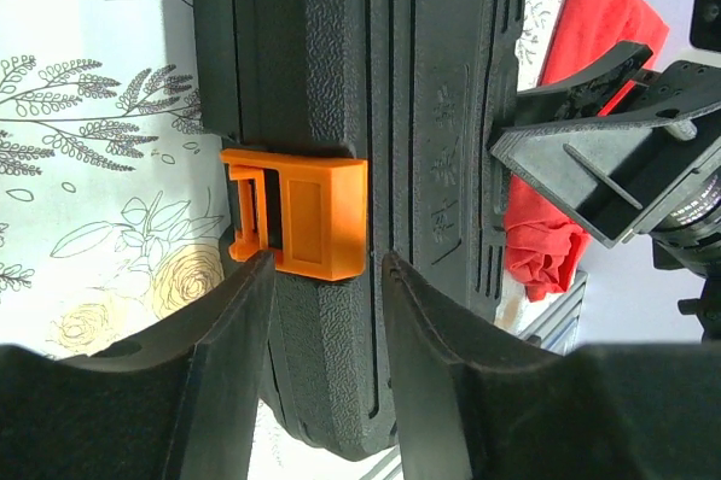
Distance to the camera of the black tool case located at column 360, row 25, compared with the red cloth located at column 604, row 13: closer.
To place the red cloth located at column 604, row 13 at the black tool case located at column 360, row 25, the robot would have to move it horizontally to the left in the image.
